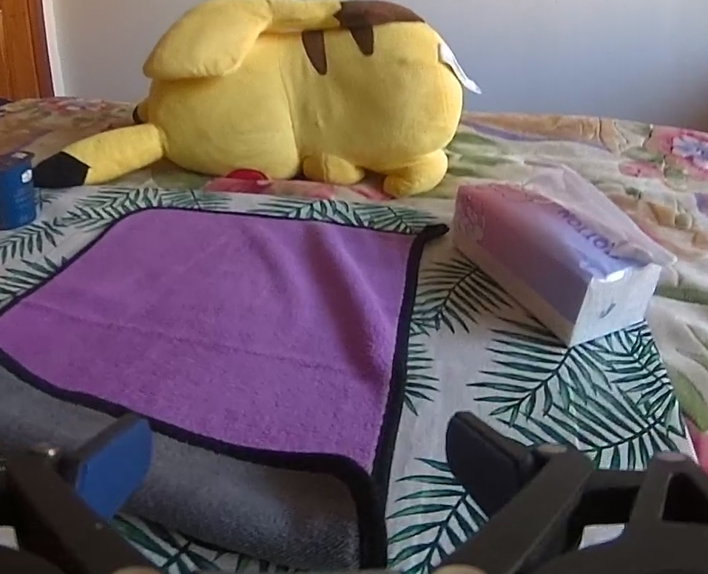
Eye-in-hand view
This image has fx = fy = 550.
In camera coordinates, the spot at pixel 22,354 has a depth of 30.6 cm.
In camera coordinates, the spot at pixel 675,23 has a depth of 127.9 cm.
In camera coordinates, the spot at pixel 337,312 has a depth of 36.7 cm.
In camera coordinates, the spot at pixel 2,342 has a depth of 31.4 cm.
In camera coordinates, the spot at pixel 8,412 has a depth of 24.4 cm.
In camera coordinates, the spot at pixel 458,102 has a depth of 59.9 cm.
